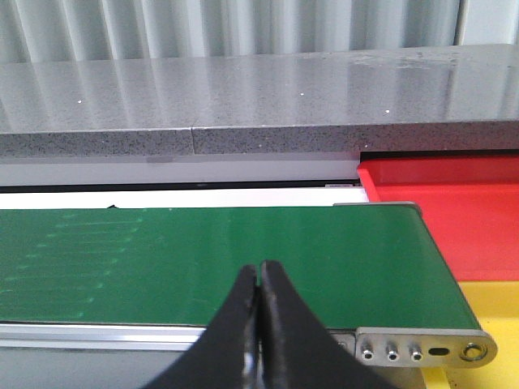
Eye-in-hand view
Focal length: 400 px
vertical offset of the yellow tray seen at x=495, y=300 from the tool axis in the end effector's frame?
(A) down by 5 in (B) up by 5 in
A
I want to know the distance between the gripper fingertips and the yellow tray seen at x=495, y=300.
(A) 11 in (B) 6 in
A
